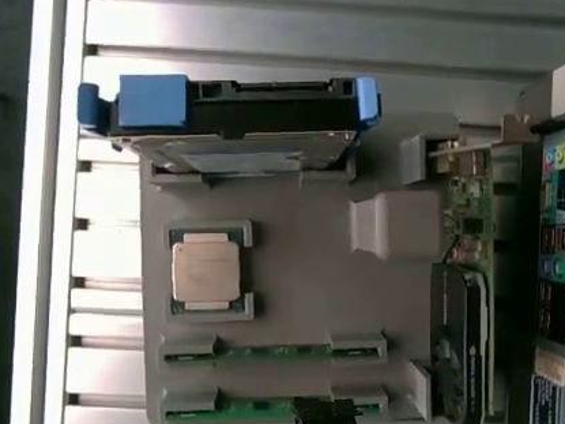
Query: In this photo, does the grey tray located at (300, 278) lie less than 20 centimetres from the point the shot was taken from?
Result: no
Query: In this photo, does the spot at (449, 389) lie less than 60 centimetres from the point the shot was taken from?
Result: yes
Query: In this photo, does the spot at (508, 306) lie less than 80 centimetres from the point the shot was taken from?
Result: yes
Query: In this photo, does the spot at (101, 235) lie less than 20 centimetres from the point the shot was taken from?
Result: no
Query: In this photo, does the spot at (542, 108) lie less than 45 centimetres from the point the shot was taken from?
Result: yes
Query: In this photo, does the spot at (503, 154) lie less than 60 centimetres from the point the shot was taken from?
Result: yes
